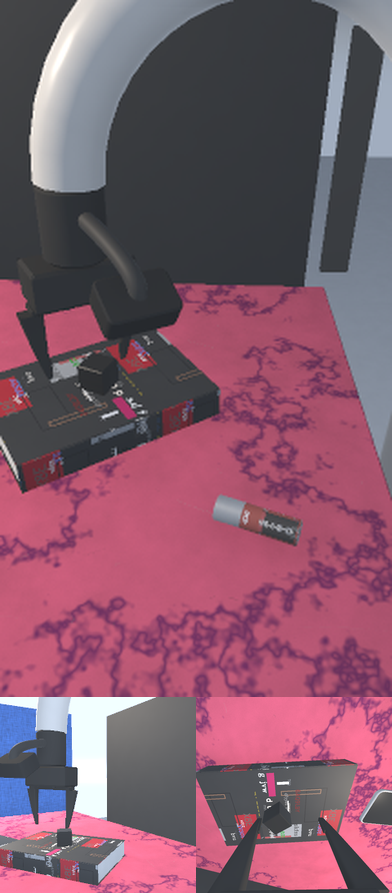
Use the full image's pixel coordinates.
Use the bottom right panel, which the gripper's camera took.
What's the camera depth reading for the book @ 272,785?
[A] 258 mm
[B] 147 mm
[B]

How much farther from the camera is the phone @ 390,809 than the cube @ 277,818?
[A] 331 mm
[B] 213 mm
[C] 88 mm
[D] 137 mm
[C]

Nearer to camera: the spot at 369,739, or the spot at 271,871?
[A] the spot at 271,871
[B] the spot at 369,739
[B]

The book @ 272,785 and the spot at 272,799: distance? Answer in millimeters.
22 mm

Which is at less depth: the spot at 329,849 or the spot at 272,799?
[A] the spot at 272,799
[B] the spot at 329,849
[A]

